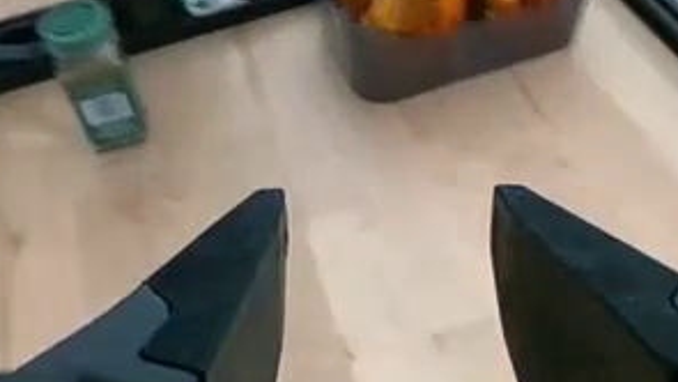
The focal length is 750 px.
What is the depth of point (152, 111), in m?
0.57
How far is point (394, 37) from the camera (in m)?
0.50
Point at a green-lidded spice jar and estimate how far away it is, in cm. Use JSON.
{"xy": [76, 35], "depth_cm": 47.1}
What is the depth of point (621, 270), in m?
0.08
